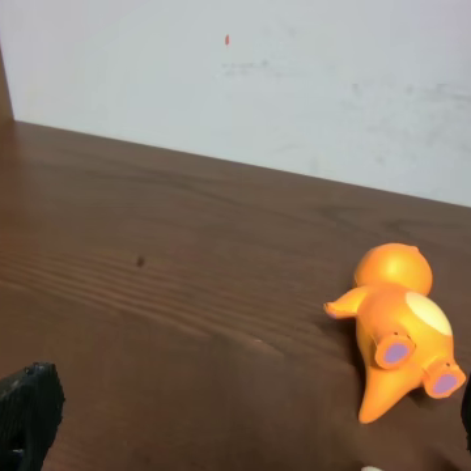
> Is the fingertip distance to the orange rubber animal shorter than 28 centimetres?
yes
